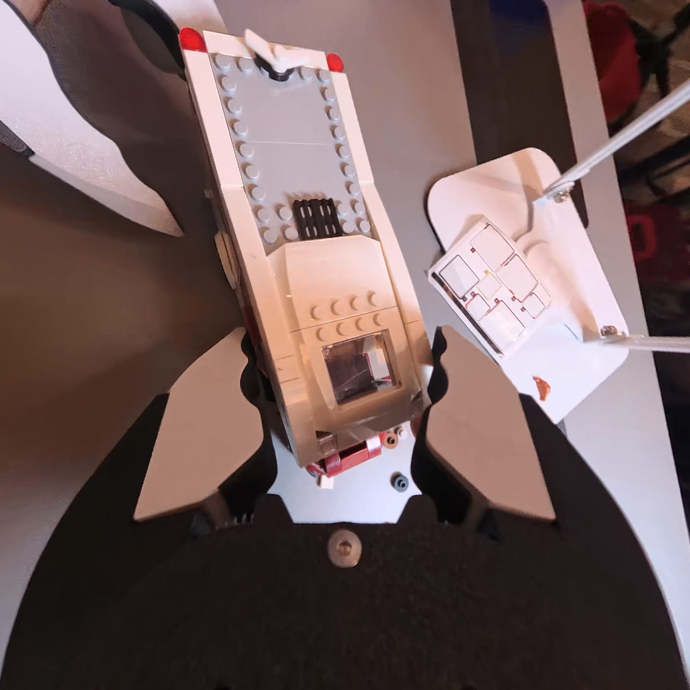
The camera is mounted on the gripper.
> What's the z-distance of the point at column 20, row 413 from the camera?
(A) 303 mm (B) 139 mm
(B) 139 mm
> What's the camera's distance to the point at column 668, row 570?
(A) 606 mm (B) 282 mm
(B) 282 mm
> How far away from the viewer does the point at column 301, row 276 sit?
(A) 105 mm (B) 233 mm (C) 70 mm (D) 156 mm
(A) 105 mm
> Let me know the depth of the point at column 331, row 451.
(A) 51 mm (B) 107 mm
(B) 107 mm
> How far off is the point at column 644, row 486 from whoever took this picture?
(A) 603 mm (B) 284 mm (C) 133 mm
(B) 284 mm
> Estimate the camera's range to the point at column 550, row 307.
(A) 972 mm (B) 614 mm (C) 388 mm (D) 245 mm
(D) 245 mm
